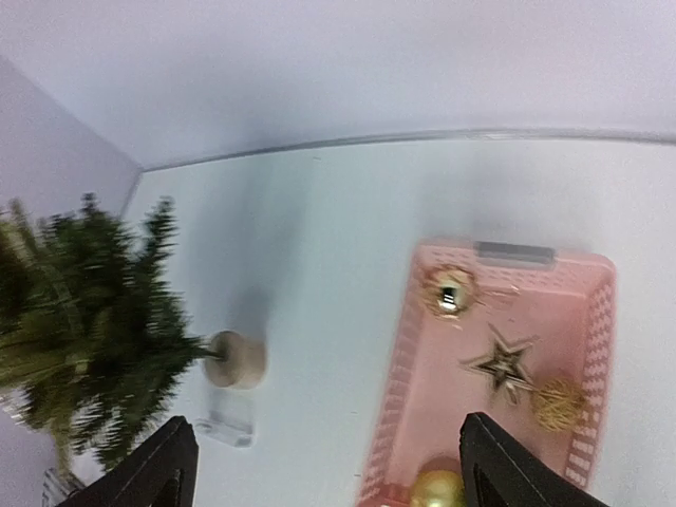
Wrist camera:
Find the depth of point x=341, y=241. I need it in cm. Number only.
50.7

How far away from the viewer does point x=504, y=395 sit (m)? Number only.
0.343

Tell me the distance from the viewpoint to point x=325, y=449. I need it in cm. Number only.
39.5

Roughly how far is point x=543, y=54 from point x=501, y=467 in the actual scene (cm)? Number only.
45.1

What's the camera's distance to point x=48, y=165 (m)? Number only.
0.555

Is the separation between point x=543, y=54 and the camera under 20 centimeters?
nope

